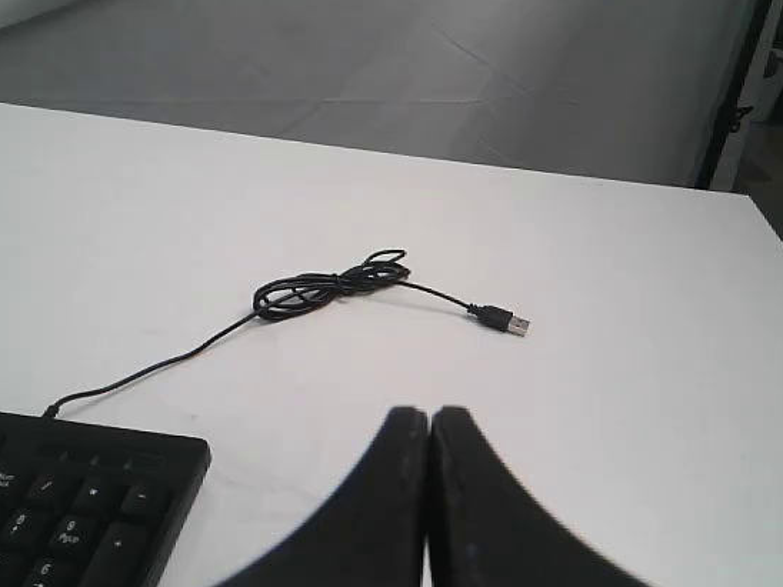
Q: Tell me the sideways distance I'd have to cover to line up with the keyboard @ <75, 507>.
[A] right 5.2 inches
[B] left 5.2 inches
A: B
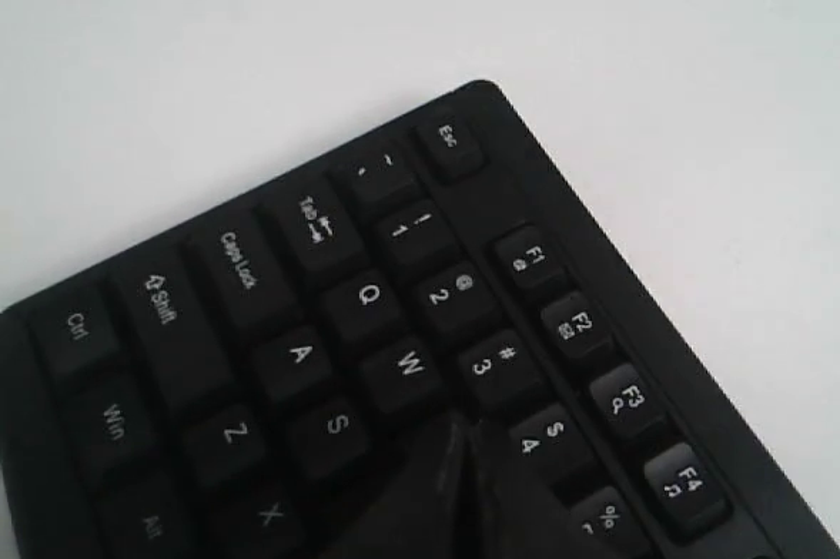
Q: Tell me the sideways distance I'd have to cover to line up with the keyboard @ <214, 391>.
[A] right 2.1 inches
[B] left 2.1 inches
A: B
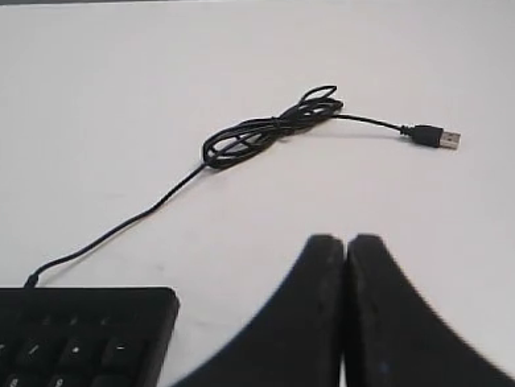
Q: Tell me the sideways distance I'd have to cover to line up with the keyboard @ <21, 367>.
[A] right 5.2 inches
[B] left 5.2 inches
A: B
